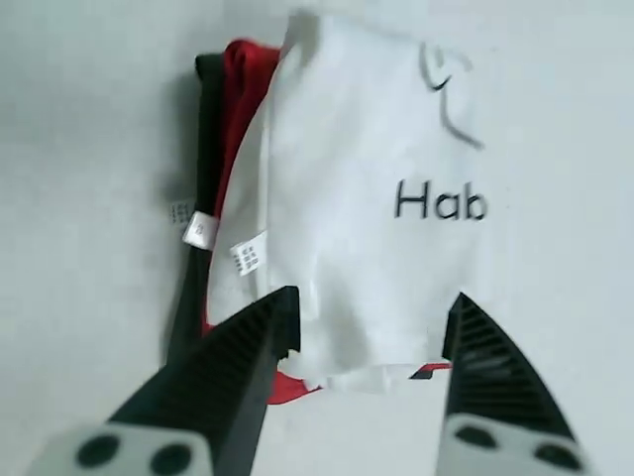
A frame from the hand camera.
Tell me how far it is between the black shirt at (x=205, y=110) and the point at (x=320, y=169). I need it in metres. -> Roughly 0.065 m.
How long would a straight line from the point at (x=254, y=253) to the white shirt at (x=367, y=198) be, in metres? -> Roughly 0.060 m.
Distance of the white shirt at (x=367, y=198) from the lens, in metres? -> Roughly 0.213 m.
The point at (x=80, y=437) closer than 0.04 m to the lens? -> Nope.
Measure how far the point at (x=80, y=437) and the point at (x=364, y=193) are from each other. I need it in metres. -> Roughly 0.160 m.
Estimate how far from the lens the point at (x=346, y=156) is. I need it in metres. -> Roughly 0.202 m.
